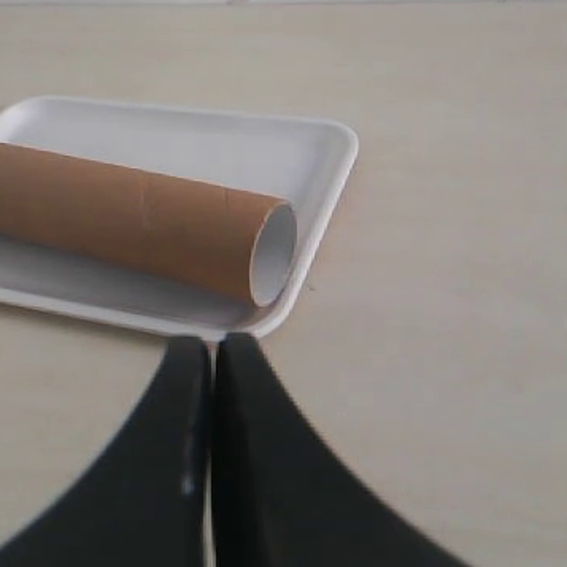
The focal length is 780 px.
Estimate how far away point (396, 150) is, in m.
0.489
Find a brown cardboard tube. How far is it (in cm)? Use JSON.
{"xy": [212, 237], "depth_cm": 35.7}
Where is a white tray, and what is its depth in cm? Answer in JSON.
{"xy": [289, 158], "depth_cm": 49.3}
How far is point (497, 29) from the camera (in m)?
0.605
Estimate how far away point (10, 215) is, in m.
0.411
